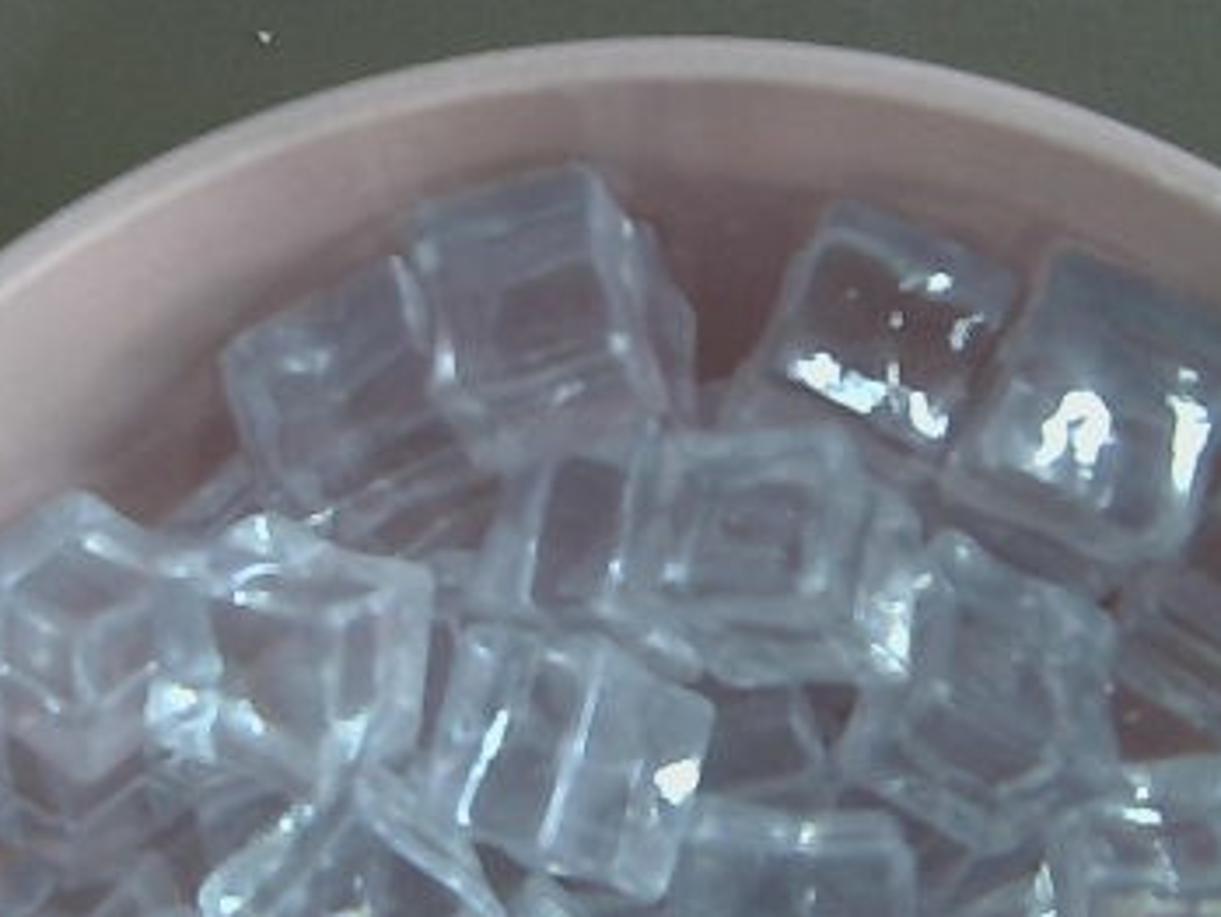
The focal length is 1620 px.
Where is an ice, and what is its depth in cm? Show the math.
Location: (1110, 400)
Edges: (1035, 563), (1164, 287)
Span in pixels = sqrt((1164 - 1035)**2 + (563 - 287)**2) = 305 px
Real span ~ 3.2 cm
Depth = focal length * real span / span in pixels = 1620 * 3.2 / 305 = 17.0 cm
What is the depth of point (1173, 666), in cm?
16.8
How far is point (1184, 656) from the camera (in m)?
0.167
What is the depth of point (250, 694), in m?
0.169
